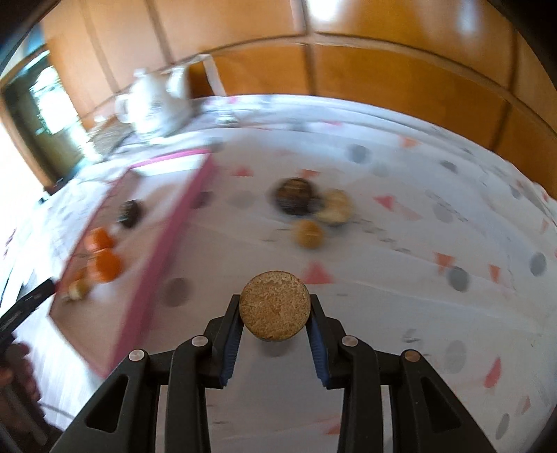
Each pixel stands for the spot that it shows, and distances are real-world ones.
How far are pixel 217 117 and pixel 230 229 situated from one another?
1.118 ft

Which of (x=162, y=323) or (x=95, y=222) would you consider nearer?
(x=162, y=323)

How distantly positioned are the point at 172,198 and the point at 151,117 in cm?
27.7

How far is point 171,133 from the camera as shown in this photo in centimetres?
41.7

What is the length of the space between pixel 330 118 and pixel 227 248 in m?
0.29

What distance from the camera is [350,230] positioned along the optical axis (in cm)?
20.9

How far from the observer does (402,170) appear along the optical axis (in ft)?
0.79

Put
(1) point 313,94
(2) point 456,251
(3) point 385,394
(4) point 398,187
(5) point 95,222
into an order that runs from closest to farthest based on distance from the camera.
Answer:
1. (3) point 385,394
2. (2) point 456,251
3. (4) point 398,187
4. (5) point 95,222
5. (1) point 313,94

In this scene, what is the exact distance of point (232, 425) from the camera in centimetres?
11.9

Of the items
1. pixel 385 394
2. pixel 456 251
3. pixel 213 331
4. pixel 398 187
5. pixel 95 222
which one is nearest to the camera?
pixel 213 331

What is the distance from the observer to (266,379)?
141mm

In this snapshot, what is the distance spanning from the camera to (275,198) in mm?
223

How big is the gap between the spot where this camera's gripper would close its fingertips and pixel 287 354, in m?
0.06

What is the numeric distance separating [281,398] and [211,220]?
0.19 meters

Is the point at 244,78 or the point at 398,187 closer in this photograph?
the point at 398,187

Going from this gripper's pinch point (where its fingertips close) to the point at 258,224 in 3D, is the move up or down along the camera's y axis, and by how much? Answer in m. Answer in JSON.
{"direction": "up", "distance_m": 0.055}

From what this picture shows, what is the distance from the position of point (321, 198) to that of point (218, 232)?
11.3cm

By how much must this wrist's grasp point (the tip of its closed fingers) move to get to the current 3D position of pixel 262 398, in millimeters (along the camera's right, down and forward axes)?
(-10, 82, 3)

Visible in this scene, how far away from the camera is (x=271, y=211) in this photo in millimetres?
234

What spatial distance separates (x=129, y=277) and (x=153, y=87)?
0.42 m

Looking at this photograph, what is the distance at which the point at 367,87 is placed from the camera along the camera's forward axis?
29.1 centimetres

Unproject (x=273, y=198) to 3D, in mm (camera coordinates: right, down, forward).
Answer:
(-1, -48, 226)

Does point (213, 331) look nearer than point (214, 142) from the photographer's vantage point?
Yes

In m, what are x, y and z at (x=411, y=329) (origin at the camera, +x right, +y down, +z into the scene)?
(0.117, 0.073, 0.144)

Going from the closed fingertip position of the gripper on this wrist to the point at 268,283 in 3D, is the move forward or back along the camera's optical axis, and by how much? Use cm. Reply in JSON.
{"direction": "back", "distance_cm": 2.6}

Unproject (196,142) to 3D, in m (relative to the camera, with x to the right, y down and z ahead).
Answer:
(-0.133, -0.171, 0.321)

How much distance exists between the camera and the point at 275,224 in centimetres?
22.4
